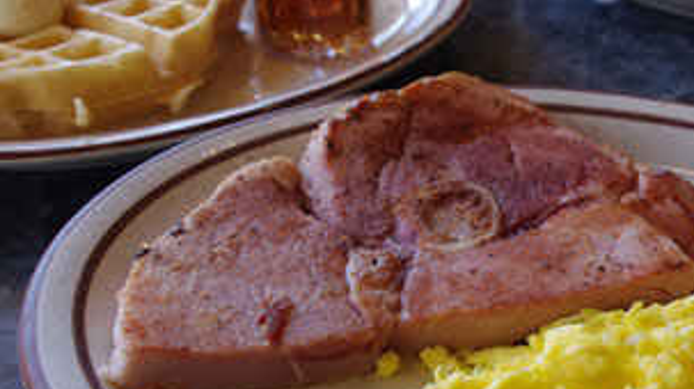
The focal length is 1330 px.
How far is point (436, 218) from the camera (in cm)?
39.8
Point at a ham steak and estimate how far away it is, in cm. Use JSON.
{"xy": [406, 243], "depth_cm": 39.2}
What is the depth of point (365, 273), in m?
0.380
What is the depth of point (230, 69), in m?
0.536
